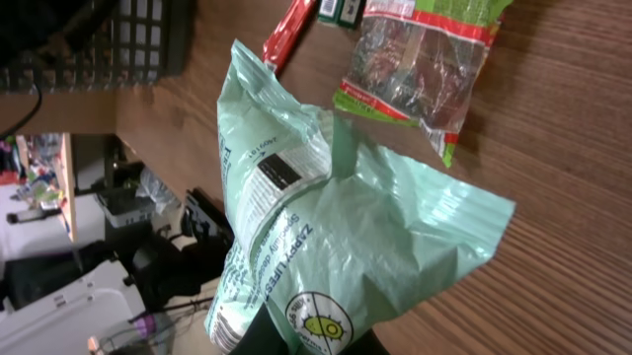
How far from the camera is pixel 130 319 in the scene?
1.191 ft

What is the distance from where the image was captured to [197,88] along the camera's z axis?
0.526m

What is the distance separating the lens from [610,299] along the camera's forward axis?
0.716ft

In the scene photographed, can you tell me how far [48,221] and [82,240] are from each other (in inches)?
12.13

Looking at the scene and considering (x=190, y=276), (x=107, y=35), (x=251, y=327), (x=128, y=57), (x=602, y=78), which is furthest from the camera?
(x=128, y=57)

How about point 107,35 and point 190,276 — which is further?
point 107,35

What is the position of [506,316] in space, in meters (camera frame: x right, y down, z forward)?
(0.161, 0.117, 0.265)

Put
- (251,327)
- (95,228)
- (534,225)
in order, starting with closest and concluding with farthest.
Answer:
(251,327), (534,225), (95,228)

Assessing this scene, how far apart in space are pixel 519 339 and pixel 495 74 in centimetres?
21.5

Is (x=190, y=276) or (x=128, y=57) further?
(x=128, y=57)

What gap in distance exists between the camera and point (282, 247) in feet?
0.237

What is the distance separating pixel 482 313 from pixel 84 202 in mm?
2785

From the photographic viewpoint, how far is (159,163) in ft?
2.224

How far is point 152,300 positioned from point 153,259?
46mm

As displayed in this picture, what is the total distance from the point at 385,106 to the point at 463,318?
20.3 cm

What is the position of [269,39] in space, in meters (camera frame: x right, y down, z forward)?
(-0.050, -0.156, 0.365)

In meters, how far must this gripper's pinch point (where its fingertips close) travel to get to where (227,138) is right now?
0.053

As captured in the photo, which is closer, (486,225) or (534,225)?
(486,225)

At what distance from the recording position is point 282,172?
81 mm

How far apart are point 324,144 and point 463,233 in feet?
0.129

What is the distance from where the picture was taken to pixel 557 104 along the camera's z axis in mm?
219

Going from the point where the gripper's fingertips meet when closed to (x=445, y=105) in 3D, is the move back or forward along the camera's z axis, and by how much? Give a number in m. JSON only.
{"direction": "forward", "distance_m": 0.143}

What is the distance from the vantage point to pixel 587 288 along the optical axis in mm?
225

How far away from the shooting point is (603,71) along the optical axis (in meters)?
0.201

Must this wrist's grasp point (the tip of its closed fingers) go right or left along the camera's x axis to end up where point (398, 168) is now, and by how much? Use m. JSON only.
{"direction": "right", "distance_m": 0.022}

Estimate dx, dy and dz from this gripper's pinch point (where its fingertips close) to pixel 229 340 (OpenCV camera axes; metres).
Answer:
(-0.025, 0.015, 0.001)

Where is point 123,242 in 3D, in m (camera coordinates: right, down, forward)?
(-1.527, 0.531, 2.569)
